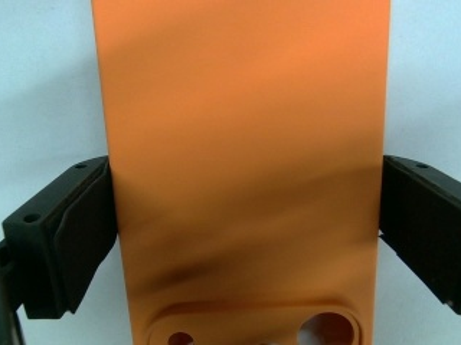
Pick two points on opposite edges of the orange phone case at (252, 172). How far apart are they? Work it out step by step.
Actual span ≈ 7.1 cm
Edges: (113, 172), (379, 172)
Span in the image = 379 - 113 = 266 px
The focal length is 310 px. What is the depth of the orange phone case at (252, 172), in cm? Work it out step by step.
Distance from the camera = focal length * actual span / span in the image = 310 * 7.1 / 266 = 8.3 cm
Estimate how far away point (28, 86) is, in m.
0.093
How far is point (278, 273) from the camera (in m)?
0.089
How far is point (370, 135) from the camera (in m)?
0.081
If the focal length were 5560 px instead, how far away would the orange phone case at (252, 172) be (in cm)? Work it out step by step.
Distance from the camera = focal length * actual span / span in the image = 5560 * 7.1 / 266 = 148.4 cm
